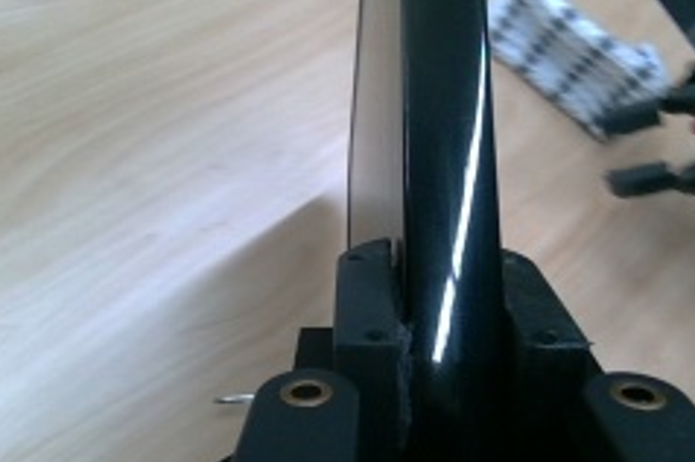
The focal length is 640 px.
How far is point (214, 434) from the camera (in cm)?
36.6
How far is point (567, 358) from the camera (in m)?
0.080
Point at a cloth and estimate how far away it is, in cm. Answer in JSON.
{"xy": [594, 74], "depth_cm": 48.4}
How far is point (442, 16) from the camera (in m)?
0.101
